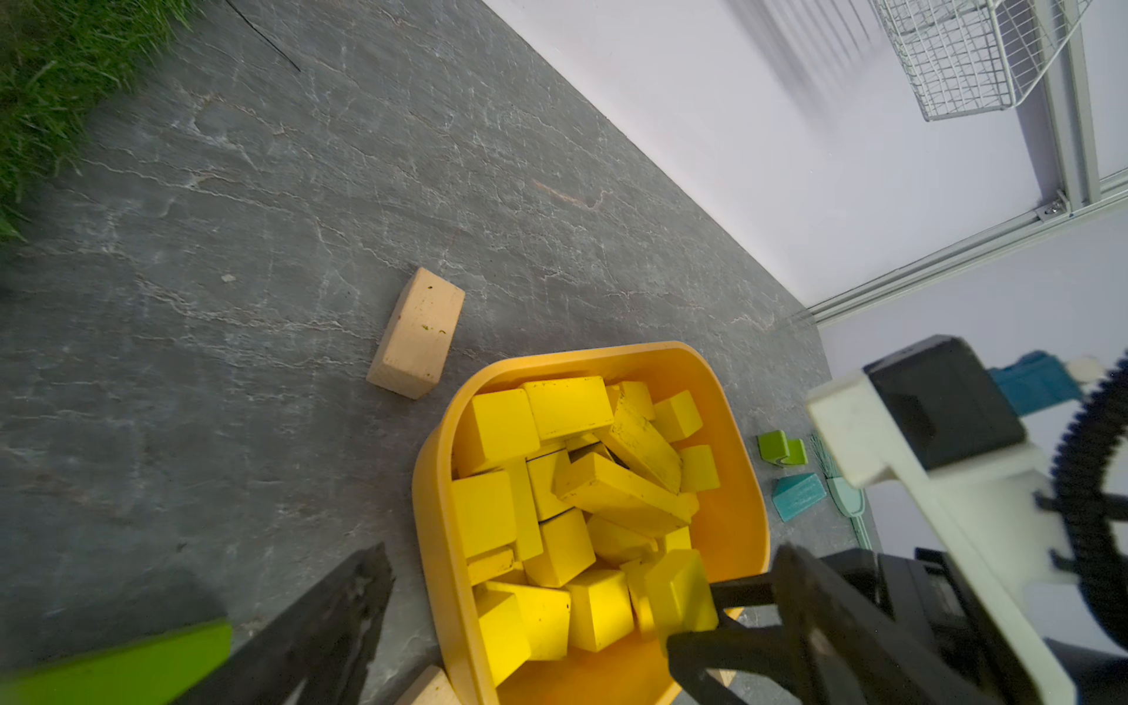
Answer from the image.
Q: What size is the plain tan wooden block at pixel (409, 361) along its longest edge?
A: 6.4 centimeters
Q: In the real world, how wide is the plain tan wooden block at pixel (409, 361)?
A: 3.2 centimeters
